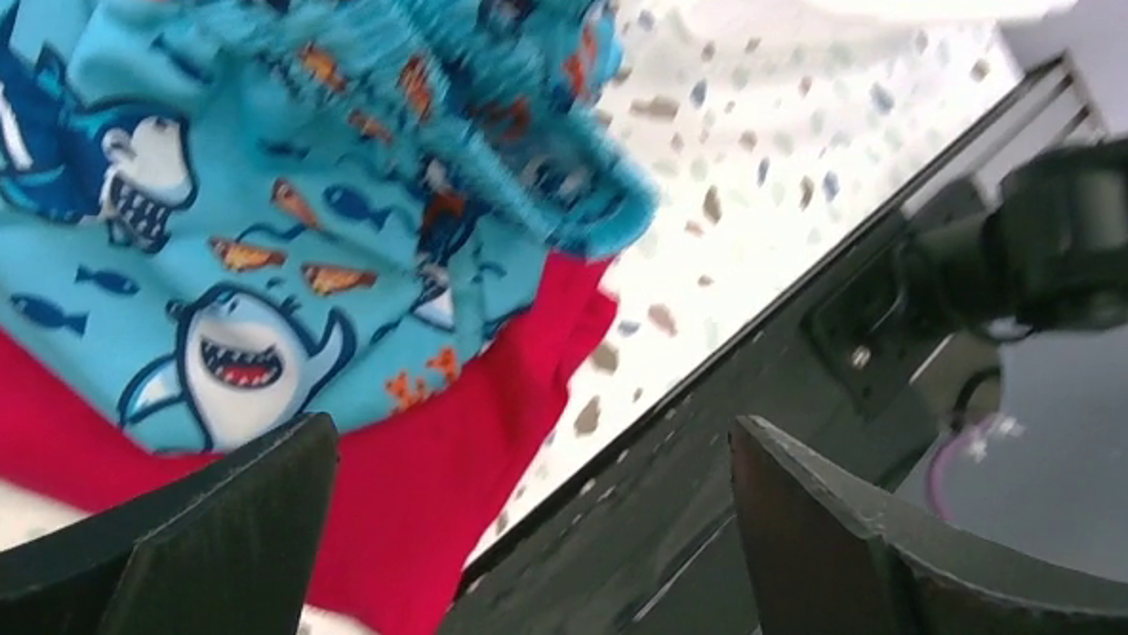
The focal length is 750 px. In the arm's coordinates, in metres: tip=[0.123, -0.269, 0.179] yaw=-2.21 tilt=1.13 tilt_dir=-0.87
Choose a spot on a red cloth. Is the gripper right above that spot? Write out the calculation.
Red cloth: pixel (427, 479)
Spot straight below the gripper: (367, 462)
Gap right in the picture: about 0.024 m
Gap up in the picture: about -0.006 m
Picture right, in the arm's axes = (cos(yaw), sin(yaw)) = (cos(-2.21), sin(-2.21)) = (-0.597, -0.803)
Picture up, in the arm's axes = (-sin(yaw), cos(yaw)) = (0.803, -0.597)
Move = gap right * picture right + gap up * picture up = 0.024 * (-0.597, -0.803) + (-0.006) * (0.803, -0.597) = (-0.019, -0.016) m
New position = tip + move = (0.123, -0.269) + (-0.019, -0.016) = (0.104, -0.285) m
Length of the move = sqrt((-0.019)^2 + (-0.016)^2) = 0.025 m
Lined up (within 0.02 m)? 0.025 >= 0.02, so no
